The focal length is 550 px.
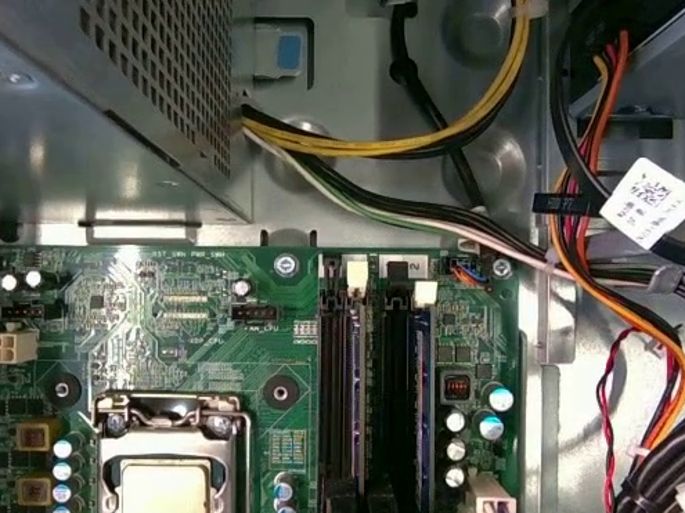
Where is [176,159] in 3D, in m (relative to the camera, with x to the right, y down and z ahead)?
(-0.032, -0.018, 0.105)

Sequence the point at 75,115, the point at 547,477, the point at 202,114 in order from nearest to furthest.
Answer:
the point at 75,115, the point at 202,114, the point at 547,477

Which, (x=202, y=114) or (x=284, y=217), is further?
(x=284, y=217)

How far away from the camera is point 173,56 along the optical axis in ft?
0.340

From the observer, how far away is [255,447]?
0.181 meters

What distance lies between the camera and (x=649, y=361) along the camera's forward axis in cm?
20.1

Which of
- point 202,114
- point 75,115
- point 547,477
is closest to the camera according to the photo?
point 75,115

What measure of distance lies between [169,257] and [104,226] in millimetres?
27

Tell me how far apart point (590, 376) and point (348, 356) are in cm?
8.9

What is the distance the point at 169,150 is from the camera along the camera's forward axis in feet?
0.332

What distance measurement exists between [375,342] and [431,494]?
49 mm

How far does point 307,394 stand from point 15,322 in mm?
102

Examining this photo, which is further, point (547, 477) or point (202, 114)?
point (547, 477)

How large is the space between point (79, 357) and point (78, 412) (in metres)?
0.019

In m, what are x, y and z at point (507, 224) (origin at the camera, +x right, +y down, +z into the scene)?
(0.057, -0.011, 0.192)

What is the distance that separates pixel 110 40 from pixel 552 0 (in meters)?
0.174

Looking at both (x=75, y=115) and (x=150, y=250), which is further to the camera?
(x=150, y=250)

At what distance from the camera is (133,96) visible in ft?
0.271

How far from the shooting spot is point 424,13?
202 millimetres

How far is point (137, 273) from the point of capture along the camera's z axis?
18.5cm

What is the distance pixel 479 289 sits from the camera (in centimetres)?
18.6

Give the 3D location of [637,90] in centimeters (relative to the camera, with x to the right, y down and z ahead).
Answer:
(8.9, -5.0, 17.0)

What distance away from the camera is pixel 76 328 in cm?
18.3
